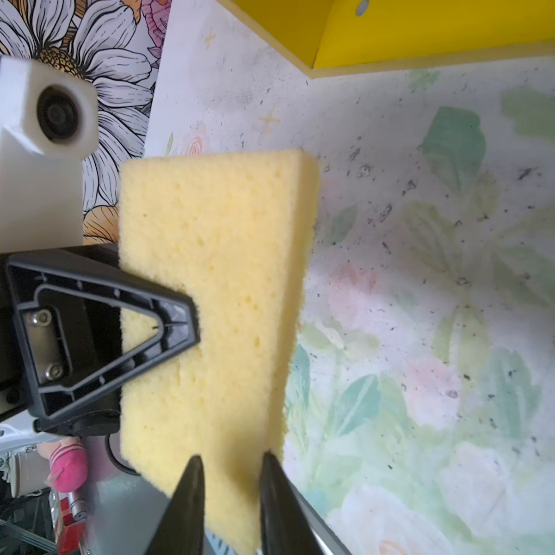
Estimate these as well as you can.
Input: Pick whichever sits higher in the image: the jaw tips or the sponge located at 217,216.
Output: The sponge located at 217,216
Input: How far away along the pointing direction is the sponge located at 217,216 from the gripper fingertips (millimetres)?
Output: 32 mm
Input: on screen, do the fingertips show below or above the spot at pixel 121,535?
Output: Above
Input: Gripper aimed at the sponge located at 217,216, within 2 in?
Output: No
